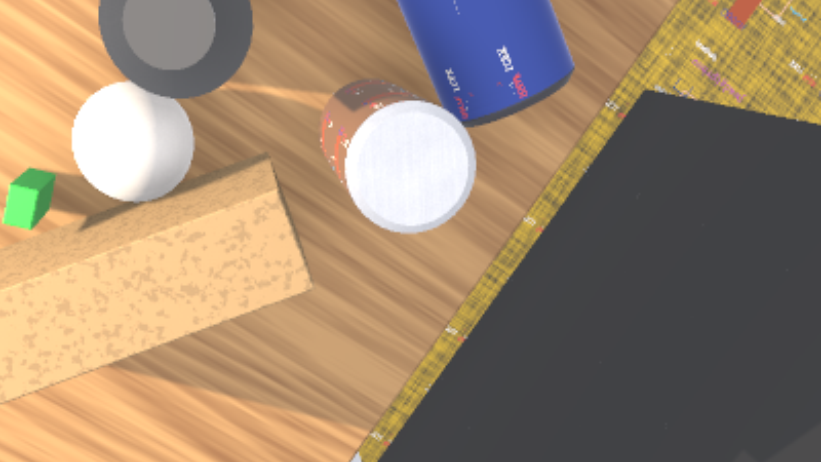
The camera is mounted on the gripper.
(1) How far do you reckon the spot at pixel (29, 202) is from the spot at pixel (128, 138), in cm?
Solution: 5.5 cm
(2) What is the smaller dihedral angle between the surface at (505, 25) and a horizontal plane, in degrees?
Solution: 5 deg
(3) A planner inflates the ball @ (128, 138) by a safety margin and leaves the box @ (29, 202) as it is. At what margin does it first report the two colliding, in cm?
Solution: 1.8 cm
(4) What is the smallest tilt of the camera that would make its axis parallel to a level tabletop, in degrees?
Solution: 74 deg
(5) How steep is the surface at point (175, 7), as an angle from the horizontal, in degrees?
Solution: 0 deg
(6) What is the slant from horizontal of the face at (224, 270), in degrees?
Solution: 0 deg
